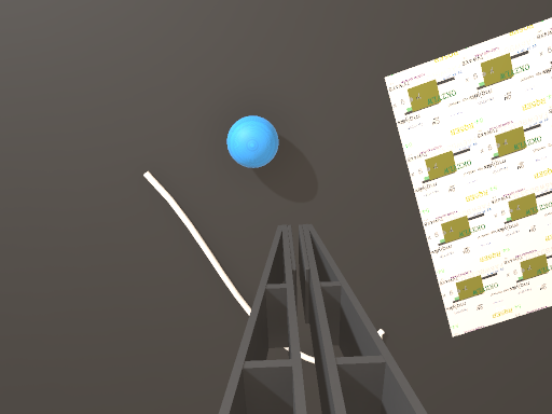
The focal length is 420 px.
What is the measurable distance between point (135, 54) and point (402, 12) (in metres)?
0.246

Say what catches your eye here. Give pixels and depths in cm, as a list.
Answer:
- ball (252, 141): 35.8 cm

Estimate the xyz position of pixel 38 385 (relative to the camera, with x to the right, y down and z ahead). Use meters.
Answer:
(-0.269, 0.202, 0.471)

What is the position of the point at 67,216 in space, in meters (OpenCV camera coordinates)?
(-0.210, 0.009, 0.419)

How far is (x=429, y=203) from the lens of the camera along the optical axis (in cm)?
42.7

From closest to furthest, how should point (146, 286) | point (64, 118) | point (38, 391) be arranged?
point (64, 118) < point (146, 286) < point (38, 391)

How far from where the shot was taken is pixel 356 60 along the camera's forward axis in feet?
1.270

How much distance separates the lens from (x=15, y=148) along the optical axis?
399 mm

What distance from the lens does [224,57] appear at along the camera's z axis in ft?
1.256

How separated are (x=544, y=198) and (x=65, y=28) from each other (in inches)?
19.43

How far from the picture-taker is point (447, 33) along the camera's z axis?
1.257 feet

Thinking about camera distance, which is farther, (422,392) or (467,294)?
(422,392)

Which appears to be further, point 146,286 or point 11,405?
point 11,405

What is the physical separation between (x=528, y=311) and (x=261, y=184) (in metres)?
0.331

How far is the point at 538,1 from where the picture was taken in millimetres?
378

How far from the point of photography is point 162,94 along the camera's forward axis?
39.0 cm

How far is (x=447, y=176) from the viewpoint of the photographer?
16.52 inches

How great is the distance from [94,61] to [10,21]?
7.8 cm
